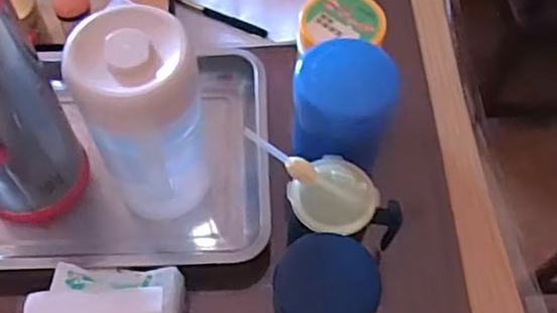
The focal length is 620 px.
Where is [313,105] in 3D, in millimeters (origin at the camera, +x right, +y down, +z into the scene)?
(36, -53, 645)

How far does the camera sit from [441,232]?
2.391 feet

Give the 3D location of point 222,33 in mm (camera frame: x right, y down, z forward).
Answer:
(-80, -175, 879)

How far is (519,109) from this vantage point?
2065mm

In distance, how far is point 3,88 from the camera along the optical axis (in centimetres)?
58.1

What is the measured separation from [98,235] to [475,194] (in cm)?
46.9

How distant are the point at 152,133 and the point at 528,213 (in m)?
1.32

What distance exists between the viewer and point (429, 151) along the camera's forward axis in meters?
0.80

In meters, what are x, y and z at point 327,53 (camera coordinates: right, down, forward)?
(0.051, -0.108, 0.647)

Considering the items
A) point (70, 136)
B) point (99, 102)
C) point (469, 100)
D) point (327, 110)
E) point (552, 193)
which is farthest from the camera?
point (552, 193)

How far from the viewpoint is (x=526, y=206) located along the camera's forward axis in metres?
1.63

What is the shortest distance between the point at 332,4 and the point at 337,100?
17.1 centimetres

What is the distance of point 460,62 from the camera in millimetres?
914

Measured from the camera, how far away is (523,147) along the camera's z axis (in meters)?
1.60

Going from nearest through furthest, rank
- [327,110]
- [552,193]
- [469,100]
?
[327,110] < [469,100] < [552,193]

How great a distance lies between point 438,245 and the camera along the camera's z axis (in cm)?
72.4

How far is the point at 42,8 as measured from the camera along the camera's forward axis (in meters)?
0.86

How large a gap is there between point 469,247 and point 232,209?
28.3 centimetres

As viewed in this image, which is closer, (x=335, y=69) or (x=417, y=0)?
(x=335, y=69)

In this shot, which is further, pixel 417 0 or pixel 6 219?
pixel 417 0

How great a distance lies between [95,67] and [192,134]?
12.6 cm

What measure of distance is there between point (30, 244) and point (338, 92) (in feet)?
1.39

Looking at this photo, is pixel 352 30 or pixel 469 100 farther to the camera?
pixel 469 100
